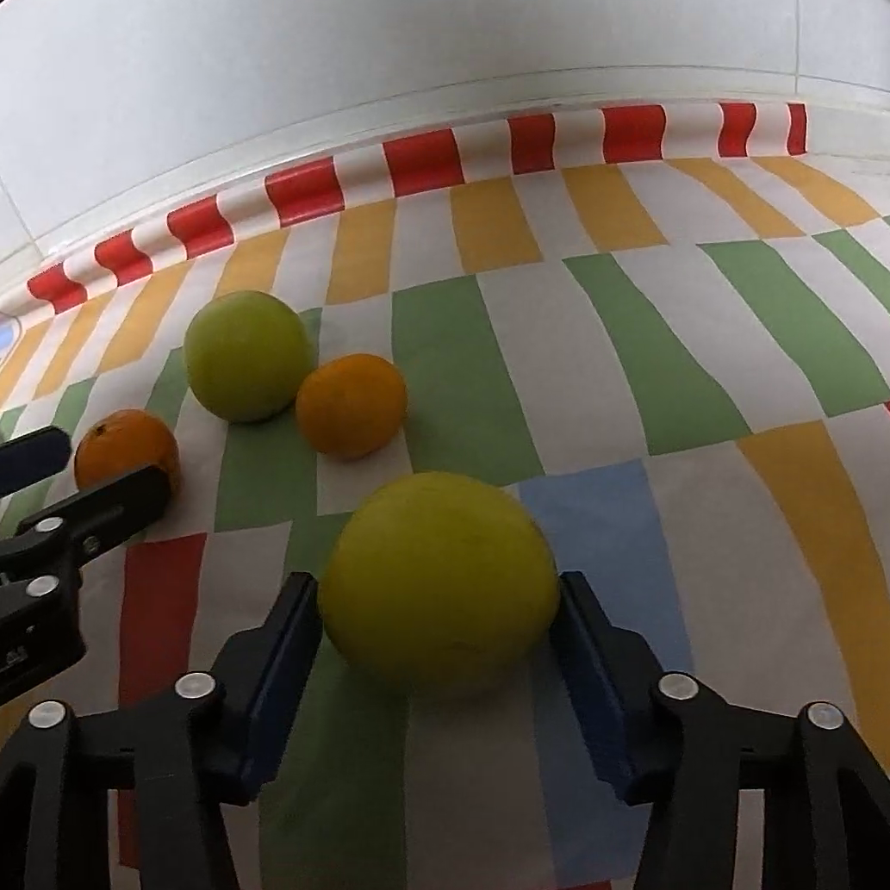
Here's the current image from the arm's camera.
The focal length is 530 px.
In the real world, how wide is the yellow-green apple? 4.7 cm
For this image, determine the depth of the yellow-green apple. 9.4 cm
